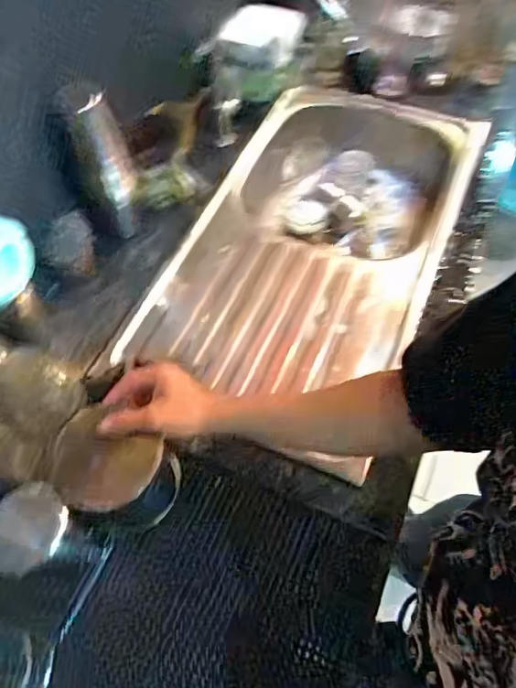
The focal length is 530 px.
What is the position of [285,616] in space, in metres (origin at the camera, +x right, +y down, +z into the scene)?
(0.032, 0.312, 0.602)

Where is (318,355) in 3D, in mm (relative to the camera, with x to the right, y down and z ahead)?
(87, 16, 750)

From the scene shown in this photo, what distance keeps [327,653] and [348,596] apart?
6.3 centimetres

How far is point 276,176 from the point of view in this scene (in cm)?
103.4

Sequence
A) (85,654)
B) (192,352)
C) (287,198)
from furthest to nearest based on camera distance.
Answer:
(287,198) > (192,352) > (85,654)

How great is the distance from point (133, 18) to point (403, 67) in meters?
0.525

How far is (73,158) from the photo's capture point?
2.427 feet

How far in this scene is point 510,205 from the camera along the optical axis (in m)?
1.749

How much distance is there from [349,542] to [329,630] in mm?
98

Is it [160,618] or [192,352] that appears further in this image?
[192,352]

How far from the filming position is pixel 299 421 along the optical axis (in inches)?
21.28

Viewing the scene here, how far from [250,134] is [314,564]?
30.03 inches

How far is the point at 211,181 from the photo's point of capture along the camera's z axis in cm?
89.7

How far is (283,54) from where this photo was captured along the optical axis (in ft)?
3.348

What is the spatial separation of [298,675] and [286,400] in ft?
0.994

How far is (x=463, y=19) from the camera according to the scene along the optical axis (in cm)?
101.0

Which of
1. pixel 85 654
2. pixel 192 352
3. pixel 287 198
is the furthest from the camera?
pixel 287 198

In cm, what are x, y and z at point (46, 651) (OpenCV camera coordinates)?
(-22.3, 32.5, 55.4)

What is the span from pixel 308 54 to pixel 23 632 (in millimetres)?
1127

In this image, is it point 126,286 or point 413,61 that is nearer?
point 126,286

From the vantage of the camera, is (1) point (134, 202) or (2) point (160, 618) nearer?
(2) point (160, 618)

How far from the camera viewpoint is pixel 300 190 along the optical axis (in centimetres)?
102.9

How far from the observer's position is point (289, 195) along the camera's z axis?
1.005 metres
